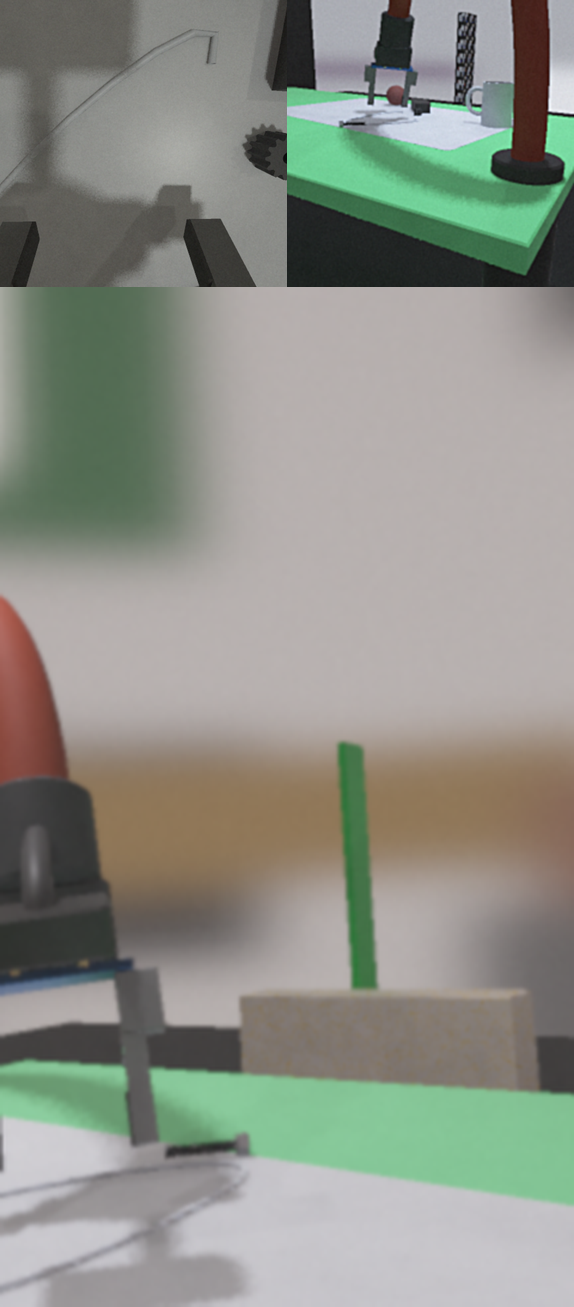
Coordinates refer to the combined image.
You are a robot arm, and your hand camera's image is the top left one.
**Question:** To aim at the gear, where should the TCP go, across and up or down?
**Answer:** Approximately 70mm to the right and 28mm up.

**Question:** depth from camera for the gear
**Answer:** About 107mm from the camera.

